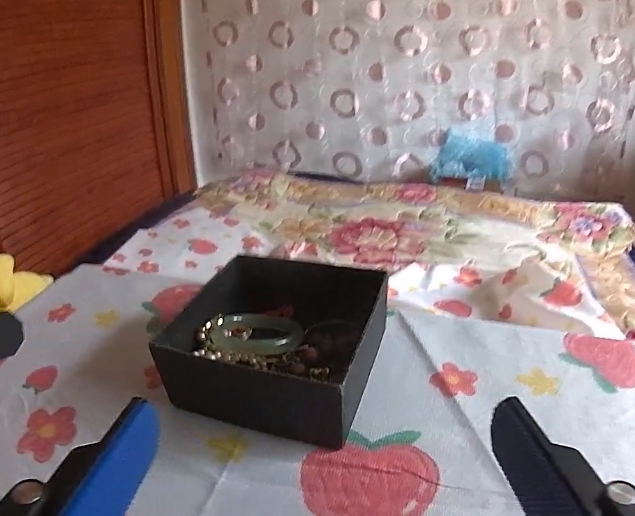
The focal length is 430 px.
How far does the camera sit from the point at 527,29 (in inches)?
62.54

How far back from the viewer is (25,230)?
848 mm

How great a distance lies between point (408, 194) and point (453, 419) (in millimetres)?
1190

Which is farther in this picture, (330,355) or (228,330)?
(228,330)

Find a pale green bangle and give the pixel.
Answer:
(258,334)

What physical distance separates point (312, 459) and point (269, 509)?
0.042 meters

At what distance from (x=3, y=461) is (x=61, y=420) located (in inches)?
2.32

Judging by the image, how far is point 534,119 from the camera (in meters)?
1.765

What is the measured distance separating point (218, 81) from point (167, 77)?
0.945 meters

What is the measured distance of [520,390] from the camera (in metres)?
0.267

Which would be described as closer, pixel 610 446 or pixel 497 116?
pixel 610 446

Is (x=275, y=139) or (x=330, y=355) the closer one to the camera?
(x=330, y=355)

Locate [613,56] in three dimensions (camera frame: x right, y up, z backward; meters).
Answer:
(1.337, 0.952, -1.458)

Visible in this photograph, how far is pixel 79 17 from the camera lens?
34.66 inches

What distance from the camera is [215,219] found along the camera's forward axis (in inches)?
47.07

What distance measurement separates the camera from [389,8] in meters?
1.746

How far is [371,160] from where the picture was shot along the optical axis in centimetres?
211.1

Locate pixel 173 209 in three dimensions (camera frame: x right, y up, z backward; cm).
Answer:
(-43.9, 15.2, -125.9)
